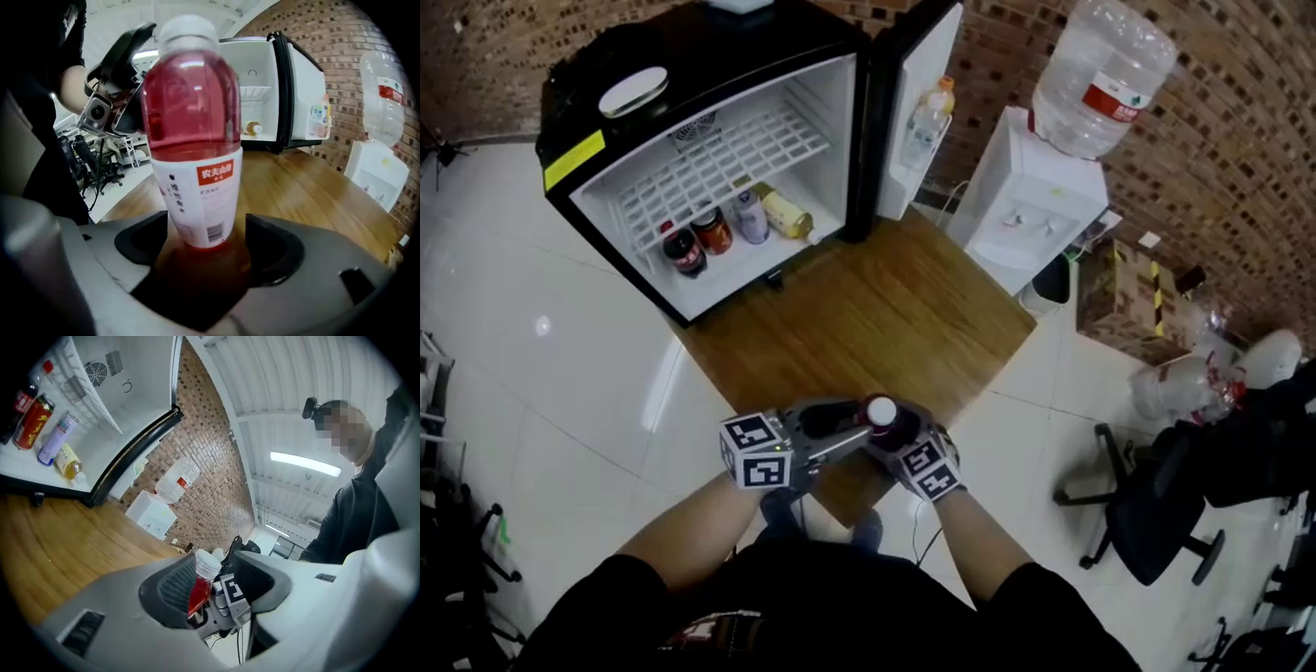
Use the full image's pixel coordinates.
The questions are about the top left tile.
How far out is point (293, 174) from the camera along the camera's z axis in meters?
0.214

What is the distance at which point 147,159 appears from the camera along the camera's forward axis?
2443mm

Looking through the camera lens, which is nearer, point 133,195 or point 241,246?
point 241,246

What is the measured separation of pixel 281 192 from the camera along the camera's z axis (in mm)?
166

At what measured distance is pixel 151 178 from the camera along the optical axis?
0.261 m

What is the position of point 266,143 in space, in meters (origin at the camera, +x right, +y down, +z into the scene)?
(0.244, -0.090, 0.369)

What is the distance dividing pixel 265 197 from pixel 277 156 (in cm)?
25.7

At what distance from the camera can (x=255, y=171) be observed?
0.254 meters

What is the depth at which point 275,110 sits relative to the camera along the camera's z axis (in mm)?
314

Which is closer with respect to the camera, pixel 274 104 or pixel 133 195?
pixel 133 195

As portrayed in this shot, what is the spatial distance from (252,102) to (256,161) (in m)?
0.393

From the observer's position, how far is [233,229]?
116 millimetres

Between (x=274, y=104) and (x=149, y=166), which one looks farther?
(x=149, y=166)

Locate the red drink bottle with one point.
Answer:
[193, 131]

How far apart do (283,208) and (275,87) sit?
0.417 meters

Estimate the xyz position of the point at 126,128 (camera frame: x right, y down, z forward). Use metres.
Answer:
(-0.113, -0.051, 0.110)

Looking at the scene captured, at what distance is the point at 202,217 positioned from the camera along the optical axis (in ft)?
0.213

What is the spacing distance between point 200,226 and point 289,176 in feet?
0.837
